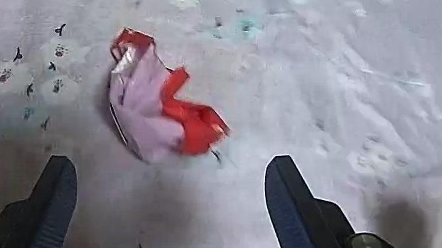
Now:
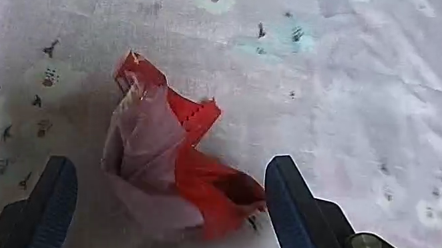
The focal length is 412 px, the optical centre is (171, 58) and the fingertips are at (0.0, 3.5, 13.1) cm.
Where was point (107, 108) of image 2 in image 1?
[106, 72]
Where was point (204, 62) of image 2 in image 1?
[175, 42]
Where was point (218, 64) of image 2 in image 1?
[186, 44]
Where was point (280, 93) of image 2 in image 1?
[234, 66]
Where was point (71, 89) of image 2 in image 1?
[77, 59]
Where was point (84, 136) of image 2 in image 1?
[88, 93]
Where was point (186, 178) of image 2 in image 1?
[171, 104]
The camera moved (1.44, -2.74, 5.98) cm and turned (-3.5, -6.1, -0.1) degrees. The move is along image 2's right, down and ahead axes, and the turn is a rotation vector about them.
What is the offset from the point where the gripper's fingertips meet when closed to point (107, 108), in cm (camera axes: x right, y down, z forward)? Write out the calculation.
Same point in image 1: (106, 72)
Lens distortion: small
With the camera's turn undone = (106, 72) rotated by (3.5, 6.1, 0.1) degrees = (150, 47)
Parallax in y = 47 − 108 = -61 px
Pixels from centre = 47 − 58 = -11 px
Depth = (focal length × move down − pixels from centre × move ahead) ÷ parallax = (412 × (-2.74) − (-11) × 5.98) ÷ (-61) = (-1128.88 − (-65.78)) ÷ (-61) = -1063.1 ÷ (-61) = 17.4 cm
Right of the camera = (x − centre x) × depth ÷ focal length = (107 − 171) × 17.4 ÷ 412 = -2.7 cm
Down from the camera = (y − centre y) × depth ÷ focal length = (108 − 58) × 17.4 ÷ 412 = 2.1 cm
From the fingertips = (right, down, depth) − fingertips = (-2.7, 2.1, 17.4) − (0.0, 3.5, 13.1) = (-2.7, -1.4, 4.3) cm
Between the fingers? no
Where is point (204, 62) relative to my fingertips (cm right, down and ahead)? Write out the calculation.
Same point in image 1: (175, 42)
Lens distortion: small
With the camera's turn undone = (175, 42) rotated by (3.5, 6.1, 0.1) degrees = (219, 17)
Parallax in y = 17 − 62 = -45 px
Pixels from centre = 17 − 58 = -41 px
Depth = (focal length × move down − pixels from centre × move ahead) ÷ parallax = (412 × (-2.74) − (-41) × 5.98) ÷ (-45) = (-1128.88 − (-245.18)) ÷ (-45) = -883.7 ÷ (-45) = 19.6 cm
Right of the camera = (x − centre x) × depth ÷ focal length = (204 − 171) × 19.6 ÷ 412 = 1.6 cm
Down from the camera = (y − centre y) × depth ÷ focal length = (62 − 58) × 19.6 ÷ 412 = 0.2 cm
From the fingertips = (right, down, depth) − fingertips = (1.6, 0.2, 19.6) − (0.0, 3.5, 13.1) = (1.6, -3.3, 6.5) cm
Between the fingers? no
